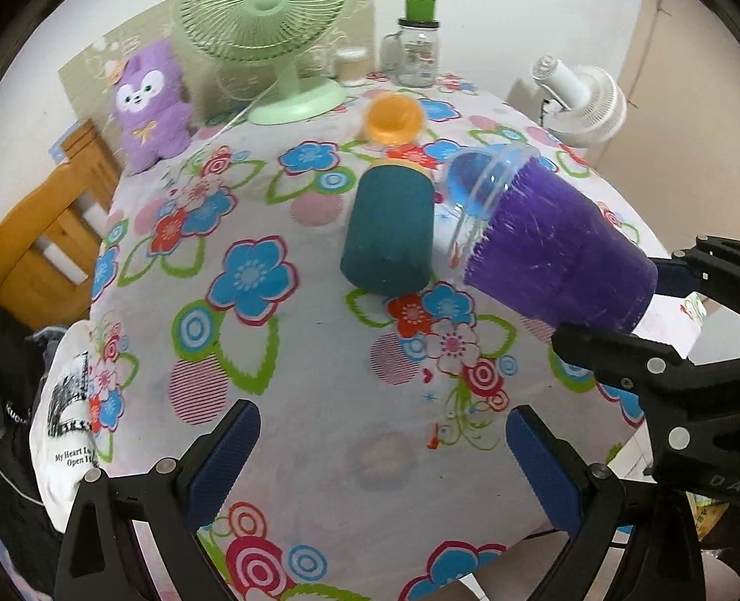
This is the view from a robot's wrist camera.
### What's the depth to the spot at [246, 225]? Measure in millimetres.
285 mm

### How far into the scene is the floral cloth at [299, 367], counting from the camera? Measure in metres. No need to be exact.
0.21 m

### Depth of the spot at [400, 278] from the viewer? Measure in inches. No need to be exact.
8 in

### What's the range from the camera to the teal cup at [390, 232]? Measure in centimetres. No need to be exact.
20 cm

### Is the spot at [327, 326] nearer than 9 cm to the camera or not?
no

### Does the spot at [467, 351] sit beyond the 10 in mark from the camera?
no

